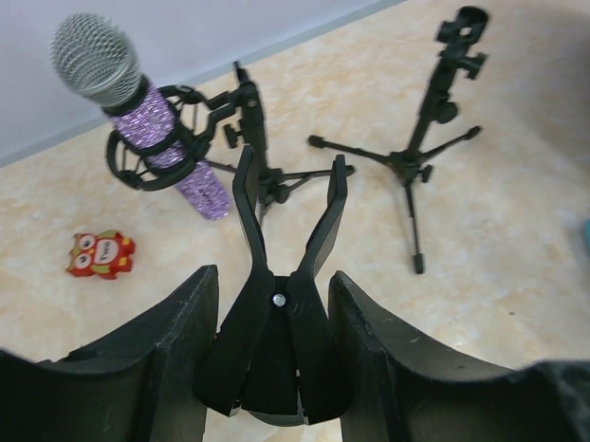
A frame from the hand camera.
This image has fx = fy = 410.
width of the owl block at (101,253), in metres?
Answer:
0.050 m or so.
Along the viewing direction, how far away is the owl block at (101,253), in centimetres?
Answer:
I'd estimate 46.4 cm.
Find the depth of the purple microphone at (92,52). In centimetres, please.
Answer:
24.3 cm or so.
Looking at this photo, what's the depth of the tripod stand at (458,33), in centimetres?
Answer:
Maybe 33.7 cm.
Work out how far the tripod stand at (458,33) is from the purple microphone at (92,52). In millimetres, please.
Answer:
Best guess: 284 mm.
